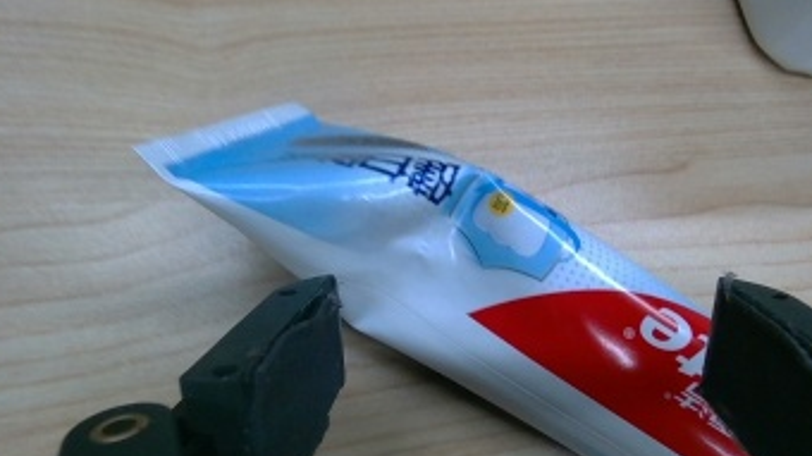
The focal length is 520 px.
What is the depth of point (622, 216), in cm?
15.7
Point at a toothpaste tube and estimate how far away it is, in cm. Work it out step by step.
Pixel: (483, 285)
Opposite edges: (493, 399), (587, 233)
Size in the image = √((587 − 493)² + (399 − 233)²) = 191 px
Real size ≈ 4.4 cm
Depth = focal length × real size / size in the image = 520 × 4.4 / 191 = 12.0 cm
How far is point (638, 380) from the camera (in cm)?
11.0
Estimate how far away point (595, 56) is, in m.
0.172
